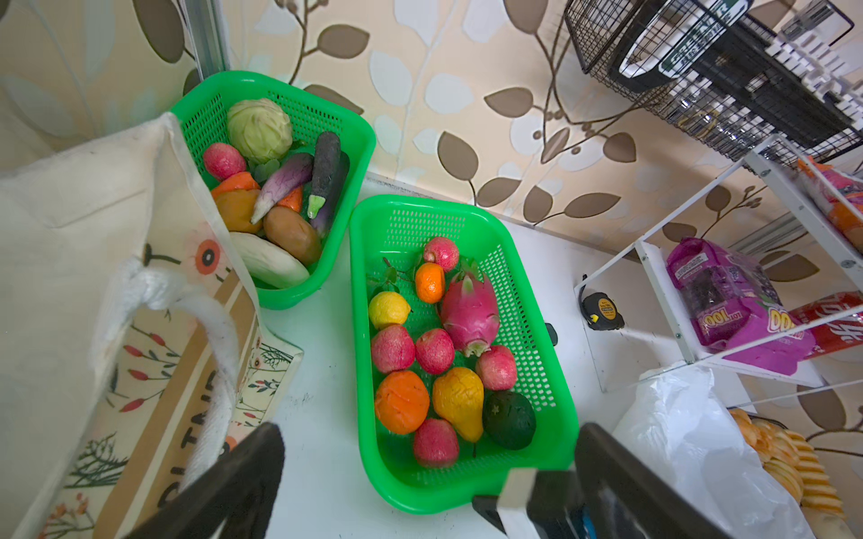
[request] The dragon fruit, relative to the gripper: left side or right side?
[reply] right
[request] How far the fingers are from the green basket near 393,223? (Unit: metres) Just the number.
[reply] 0.398
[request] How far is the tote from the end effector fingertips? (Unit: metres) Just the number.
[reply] 0.195
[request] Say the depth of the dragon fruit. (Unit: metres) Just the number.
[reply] 0.424
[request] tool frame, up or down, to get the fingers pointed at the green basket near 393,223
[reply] down
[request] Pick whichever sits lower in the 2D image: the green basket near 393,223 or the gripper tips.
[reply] the gripper tips
